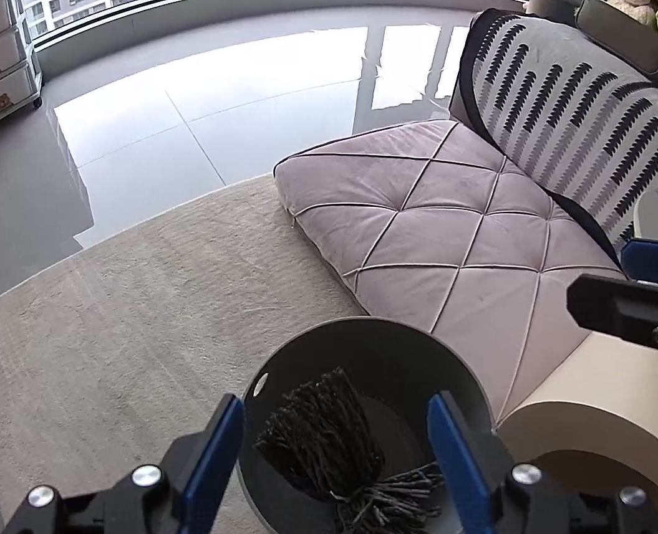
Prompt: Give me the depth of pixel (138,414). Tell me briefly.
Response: Looks like 20.9 inches.

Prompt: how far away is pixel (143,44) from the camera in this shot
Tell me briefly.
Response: 60.7 inches, roughly.

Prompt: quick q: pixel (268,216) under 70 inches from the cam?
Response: Yes

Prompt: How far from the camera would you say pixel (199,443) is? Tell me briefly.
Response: 3.6 inches, roughly.

